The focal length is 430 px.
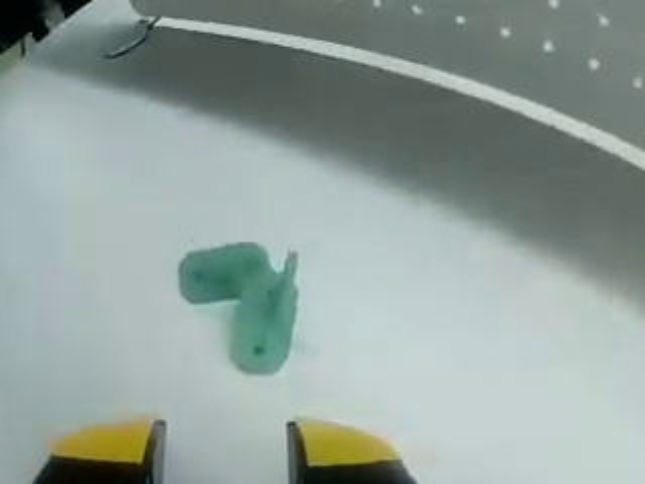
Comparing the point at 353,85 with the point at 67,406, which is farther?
the point at 353,85

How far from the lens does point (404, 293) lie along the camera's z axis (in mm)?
185

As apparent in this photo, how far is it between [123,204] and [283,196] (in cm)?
10.0

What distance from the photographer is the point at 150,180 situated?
24.4cm

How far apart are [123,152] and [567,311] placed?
0.278 m

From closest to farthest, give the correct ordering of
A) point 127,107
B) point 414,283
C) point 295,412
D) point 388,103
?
1. point 295,412
2. point 414,283
3. point 388,103
4. point 127,107

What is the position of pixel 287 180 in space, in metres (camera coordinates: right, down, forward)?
(-0.018, -0.033, 0.227)

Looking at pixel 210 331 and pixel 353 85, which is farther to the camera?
pixel 353 85

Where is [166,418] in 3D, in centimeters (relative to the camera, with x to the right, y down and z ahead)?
(-6.5, 7.9, 16.7)

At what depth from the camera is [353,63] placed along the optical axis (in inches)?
10.67

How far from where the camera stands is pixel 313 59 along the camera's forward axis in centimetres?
28.1

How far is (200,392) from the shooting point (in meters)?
0.172

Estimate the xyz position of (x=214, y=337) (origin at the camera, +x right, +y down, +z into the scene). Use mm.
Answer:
(-47, 44, 185)

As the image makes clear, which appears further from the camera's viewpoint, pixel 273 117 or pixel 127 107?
pixel 127 107

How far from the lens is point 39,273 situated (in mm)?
219

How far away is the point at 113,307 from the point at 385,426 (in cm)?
14.5

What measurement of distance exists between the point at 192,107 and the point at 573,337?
266mm

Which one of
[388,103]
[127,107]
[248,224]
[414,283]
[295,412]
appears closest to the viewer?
[295,412]

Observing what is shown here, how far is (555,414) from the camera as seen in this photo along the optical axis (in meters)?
0.146

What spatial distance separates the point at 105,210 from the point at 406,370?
194mm

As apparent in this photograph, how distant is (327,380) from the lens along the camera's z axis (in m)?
0.169

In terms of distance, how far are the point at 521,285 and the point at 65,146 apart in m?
0.320

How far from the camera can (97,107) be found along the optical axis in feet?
0.987
